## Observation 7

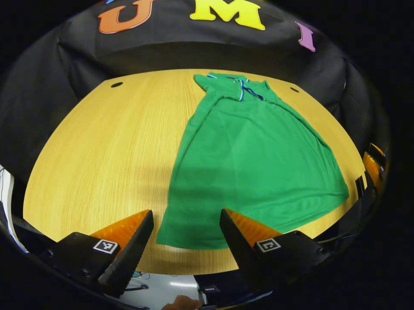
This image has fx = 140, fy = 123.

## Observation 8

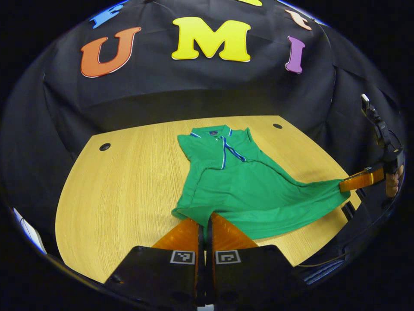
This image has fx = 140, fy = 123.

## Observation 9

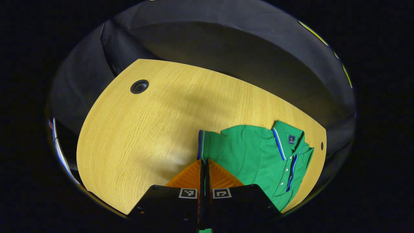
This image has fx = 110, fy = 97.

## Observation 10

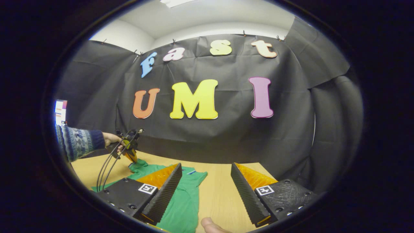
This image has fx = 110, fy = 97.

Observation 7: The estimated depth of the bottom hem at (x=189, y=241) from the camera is 13.2 centimeters.
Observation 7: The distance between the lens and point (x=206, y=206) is 16.1 centimeters.
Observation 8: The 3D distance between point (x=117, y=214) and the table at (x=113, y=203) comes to 4.5 centimeters.
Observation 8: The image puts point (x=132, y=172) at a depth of 40.6 centimeters.
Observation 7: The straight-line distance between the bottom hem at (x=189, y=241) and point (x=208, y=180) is 9.4 centimeters.
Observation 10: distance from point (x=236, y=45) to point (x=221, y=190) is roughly 115.3 centimeters
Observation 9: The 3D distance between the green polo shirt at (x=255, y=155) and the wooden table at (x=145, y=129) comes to 24.3 centimeters.
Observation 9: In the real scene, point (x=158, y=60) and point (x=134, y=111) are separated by 24.4 centimeters, point to point.
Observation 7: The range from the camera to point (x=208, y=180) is 18.5 centimeters.
